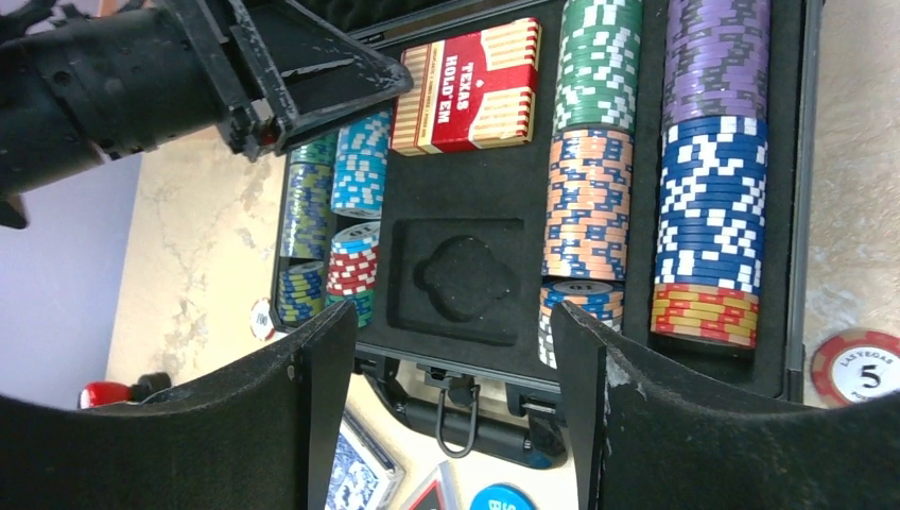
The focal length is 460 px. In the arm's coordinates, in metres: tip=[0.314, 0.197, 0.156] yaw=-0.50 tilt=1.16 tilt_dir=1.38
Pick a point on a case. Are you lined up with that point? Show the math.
Case: at (464, 197)
Going straight down, the gripper lands at: (563, 318)
Offset right in the image ≈ -0.055 m
Offset up in the image ≈ 0.070 m
Image right, in the arm's axes = (cos(yaw), sin(yaw)) = (cos(-0.50), sin(-0.50)) = (0.878, -0.479)
Image up, in the arm's axes = (-sin(yaw), cos(yaw)) = (0.479, 0.878)
Move = offset right * image right + offset up * image up = -0.055 * (0.878, -0.479) + 0.070 * (0.479, 0.878) = (-0.015, 0.088) m
New position = tip + move = (0.314, 0.197) + (-0.015, 0.088) = (0.299, 0.285) m
Length of the move = sqrt((-0.015)^2 + 0.088^2) = 0.089 m
Lined up (within 0.02 m)? 0.089 >= 0.02, so no
